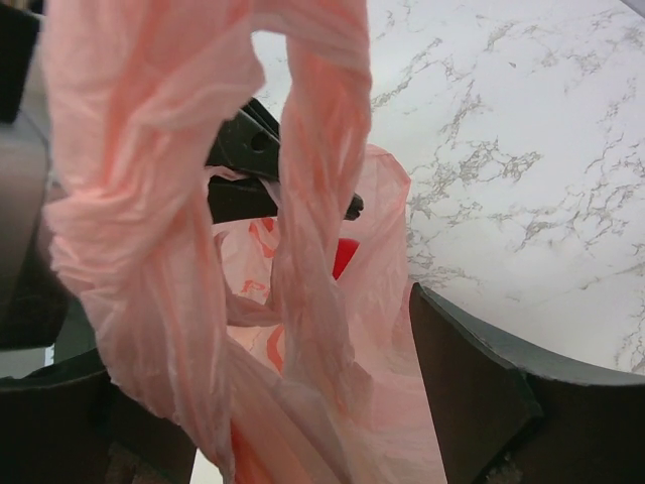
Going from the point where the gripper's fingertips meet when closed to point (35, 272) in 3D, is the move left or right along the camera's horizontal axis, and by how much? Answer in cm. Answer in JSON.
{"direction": "left", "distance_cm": 4.6}

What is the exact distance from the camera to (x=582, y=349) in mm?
347

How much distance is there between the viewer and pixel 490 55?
52.8 cm

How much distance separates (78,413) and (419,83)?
1.832ft

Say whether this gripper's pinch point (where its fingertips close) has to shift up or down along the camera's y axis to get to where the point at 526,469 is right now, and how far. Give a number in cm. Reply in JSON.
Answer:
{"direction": "down", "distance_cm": 2.0}

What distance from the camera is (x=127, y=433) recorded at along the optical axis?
0.077 metres

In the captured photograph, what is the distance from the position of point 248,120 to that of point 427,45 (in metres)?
0.524

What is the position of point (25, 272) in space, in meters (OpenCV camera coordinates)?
(-0.049, 0.005, 0.064)

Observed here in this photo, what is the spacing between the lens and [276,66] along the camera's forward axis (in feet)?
2.011

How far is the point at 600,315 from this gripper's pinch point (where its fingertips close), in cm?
33.3

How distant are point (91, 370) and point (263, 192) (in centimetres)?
9.9

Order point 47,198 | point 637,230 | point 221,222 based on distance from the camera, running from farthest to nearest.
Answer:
point 637,230
point 221,222
point 47,198

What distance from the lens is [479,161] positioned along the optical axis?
1.499 feet

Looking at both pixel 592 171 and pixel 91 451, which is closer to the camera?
pixel 91 451

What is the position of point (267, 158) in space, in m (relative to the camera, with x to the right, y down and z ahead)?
(-0.020, -0.032, 0.148)

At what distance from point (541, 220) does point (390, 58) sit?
0.316 meters

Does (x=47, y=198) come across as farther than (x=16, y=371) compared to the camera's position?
No

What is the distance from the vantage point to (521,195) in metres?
0.426

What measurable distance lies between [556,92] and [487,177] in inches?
6.04

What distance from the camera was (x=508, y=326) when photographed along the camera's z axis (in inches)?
14.54

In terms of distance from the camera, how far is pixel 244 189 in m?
0.154

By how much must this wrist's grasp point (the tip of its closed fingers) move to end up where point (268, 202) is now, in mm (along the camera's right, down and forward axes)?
(-20, -38, 17)

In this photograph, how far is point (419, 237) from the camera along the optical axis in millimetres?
430

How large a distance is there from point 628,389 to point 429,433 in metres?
0.333

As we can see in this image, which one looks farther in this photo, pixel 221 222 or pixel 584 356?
pixel 584 356

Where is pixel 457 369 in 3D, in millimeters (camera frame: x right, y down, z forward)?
(35, 33, 102)

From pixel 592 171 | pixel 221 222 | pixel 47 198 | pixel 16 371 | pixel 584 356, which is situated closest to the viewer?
pixel 47 198
